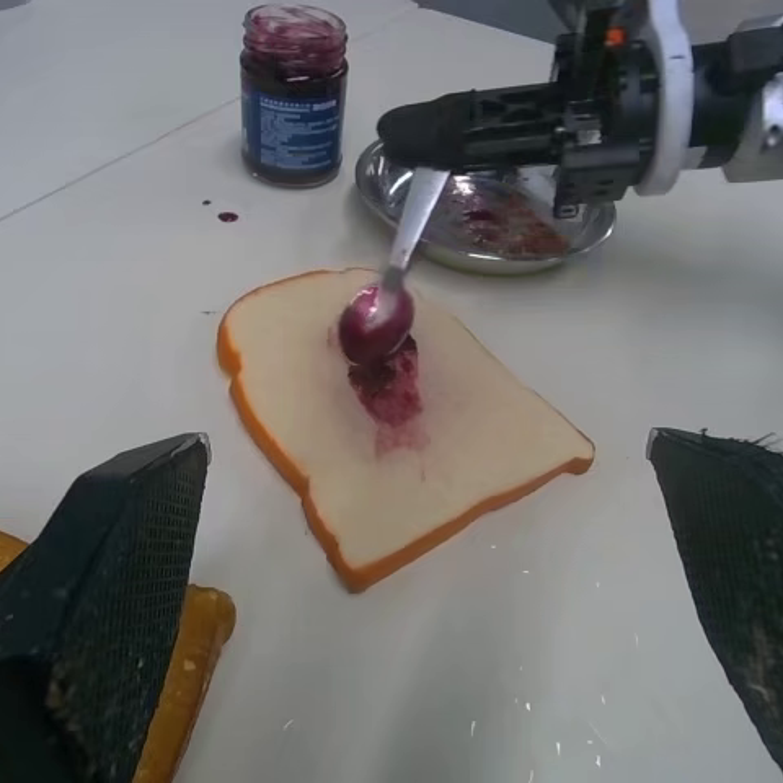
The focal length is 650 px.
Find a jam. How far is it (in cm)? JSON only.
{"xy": [387, 367], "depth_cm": 25.9}
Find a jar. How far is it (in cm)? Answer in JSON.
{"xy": [292, 92], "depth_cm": 32.8}
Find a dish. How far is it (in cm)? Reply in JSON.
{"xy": [509, 221], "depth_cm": 36.1}
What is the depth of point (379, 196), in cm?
35.0
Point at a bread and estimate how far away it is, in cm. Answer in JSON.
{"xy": [403, 416], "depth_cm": 24.3}
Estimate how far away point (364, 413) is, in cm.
24.3
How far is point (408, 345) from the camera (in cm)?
26.8
